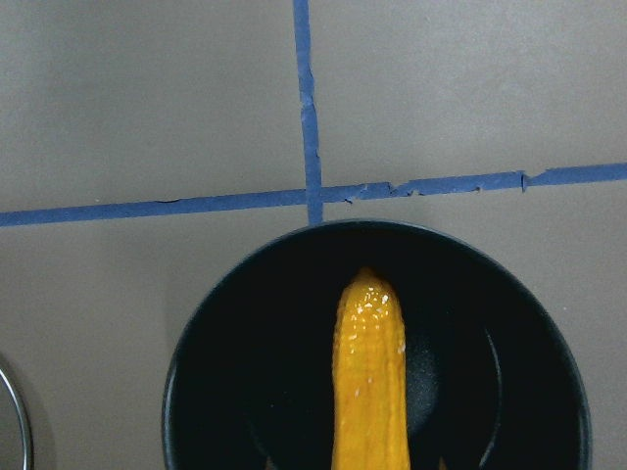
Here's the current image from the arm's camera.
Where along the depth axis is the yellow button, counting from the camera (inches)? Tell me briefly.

No yellow button in view, so I can't say.

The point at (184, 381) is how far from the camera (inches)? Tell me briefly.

I'd say 8.3in.

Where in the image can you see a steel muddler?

I can't see the steel muddler here.

